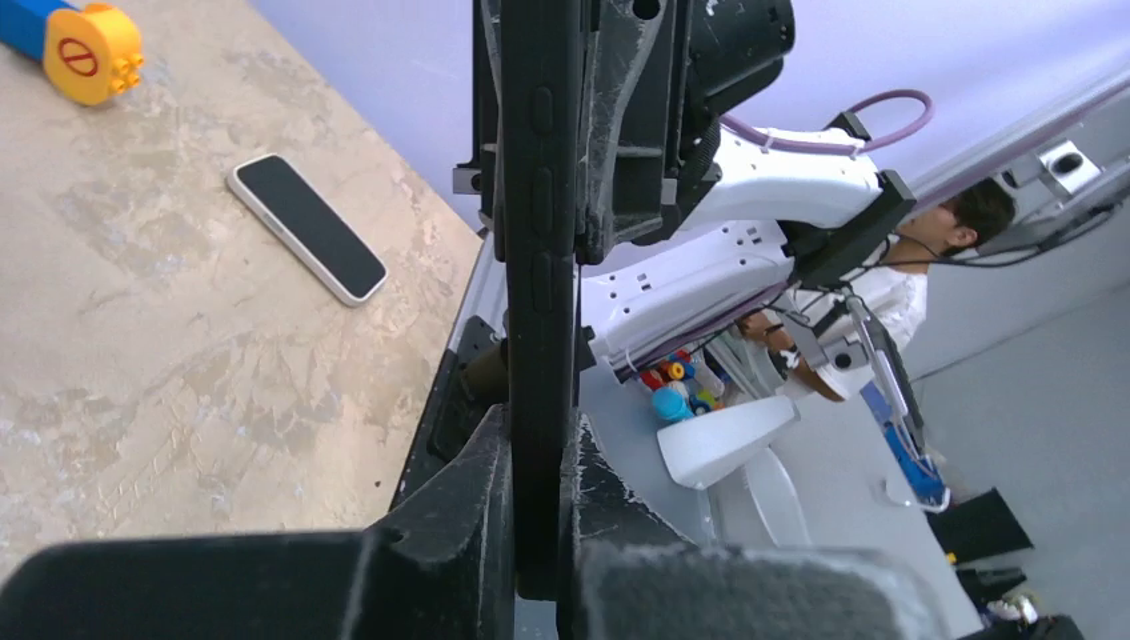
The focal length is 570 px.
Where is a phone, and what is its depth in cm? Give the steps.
Location: (307, 227)
Edges: (246, 163), (373, 292)
Size in pixels = sqrt((373 - 246)^2 + (292 - 163)^2) = 181 px
Actual size ≈ 15.1 cm
Depth = focal length * actual size / size in pixels = 570 * 15.1 / 181 = 47.6 cm
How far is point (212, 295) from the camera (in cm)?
40.8
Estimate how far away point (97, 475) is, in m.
0.301
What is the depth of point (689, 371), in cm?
103.5
